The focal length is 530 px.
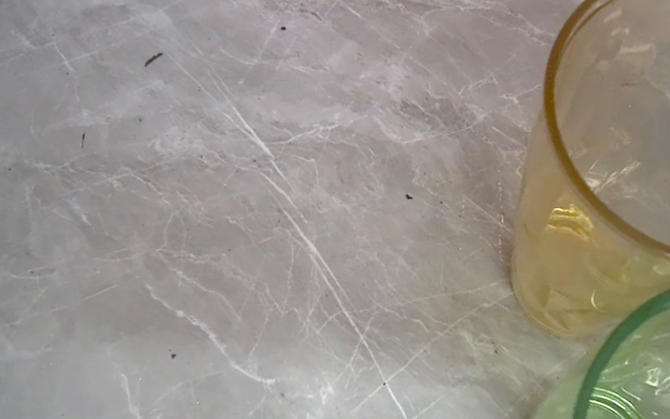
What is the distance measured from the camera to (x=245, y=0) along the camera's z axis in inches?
13.68

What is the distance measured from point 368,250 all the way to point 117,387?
0.139 meters

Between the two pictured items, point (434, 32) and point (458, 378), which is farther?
point (434, 32)

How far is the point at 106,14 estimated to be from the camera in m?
0.360

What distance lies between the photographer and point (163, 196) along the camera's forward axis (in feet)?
1.004

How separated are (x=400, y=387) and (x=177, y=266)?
0.428 feet

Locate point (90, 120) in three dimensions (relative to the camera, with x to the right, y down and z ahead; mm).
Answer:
(-137, -45, 332)

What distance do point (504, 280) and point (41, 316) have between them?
0.238m

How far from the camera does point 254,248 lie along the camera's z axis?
0.938 feet

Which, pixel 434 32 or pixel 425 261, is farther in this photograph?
pixel 434 32

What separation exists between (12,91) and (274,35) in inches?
6.21

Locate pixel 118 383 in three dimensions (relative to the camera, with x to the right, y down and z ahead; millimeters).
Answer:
(-105, 82, 271)

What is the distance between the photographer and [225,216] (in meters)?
0.295

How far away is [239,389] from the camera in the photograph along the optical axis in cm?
25.9

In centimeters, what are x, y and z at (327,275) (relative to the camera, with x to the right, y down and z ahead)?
(-0.3, 3.3, 27.3)

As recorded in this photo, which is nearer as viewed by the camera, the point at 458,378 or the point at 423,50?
the point at 458,378

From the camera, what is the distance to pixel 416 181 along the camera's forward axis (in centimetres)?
28.4

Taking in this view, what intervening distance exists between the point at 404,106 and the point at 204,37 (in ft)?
0.422

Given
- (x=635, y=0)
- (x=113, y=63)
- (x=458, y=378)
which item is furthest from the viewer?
(x=113, y=63)

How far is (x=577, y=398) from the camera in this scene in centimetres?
10.7

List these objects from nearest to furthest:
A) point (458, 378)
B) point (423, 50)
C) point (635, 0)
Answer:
point (635, 0) < point (458, 378) < point (423, 50)

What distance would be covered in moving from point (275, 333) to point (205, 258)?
55mm

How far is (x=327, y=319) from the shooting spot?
0.867ft
